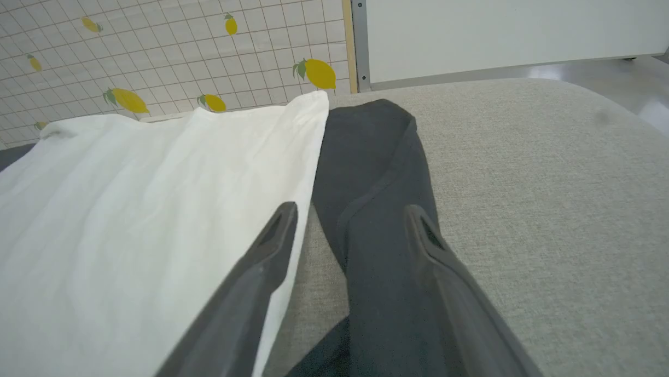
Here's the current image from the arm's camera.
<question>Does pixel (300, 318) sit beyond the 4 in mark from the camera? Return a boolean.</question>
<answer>true</answer>
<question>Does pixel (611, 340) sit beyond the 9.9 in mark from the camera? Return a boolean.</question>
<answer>false</answer>
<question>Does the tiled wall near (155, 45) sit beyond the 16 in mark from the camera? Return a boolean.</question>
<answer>true</answer>
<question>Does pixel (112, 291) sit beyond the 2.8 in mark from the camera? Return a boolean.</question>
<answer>true</answer>
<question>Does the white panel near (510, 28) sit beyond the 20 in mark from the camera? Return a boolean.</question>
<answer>true</answer>
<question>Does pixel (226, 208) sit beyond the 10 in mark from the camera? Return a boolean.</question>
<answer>false</answer>
